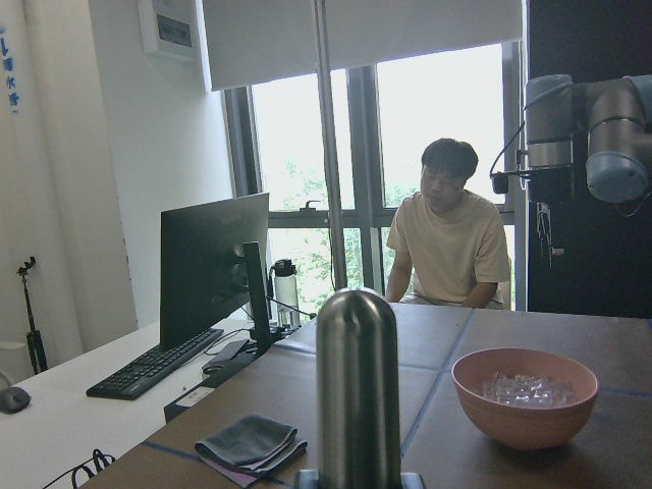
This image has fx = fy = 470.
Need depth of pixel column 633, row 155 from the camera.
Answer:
The distance between the lens and pixel column 633, row 155 is 0.67 m.
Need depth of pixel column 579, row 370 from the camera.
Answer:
The distance between the lens and pixel column 579, row 370 is 0.71 m.
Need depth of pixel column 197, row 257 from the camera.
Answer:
The distance between the lens and pixel column 197, row 257 is 1.12 m.
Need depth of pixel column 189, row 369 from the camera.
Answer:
The distance between the lens and pixel column 189, row 369 is 1.28 m.
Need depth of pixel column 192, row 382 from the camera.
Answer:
The distance between the lens and pixel column 192, row 382 is 1.21 m.
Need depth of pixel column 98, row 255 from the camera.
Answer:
The distance between the lens and pixel column 98, row 255 is 2.39 m.
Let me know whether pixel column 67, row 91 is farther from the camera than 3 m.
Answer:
no
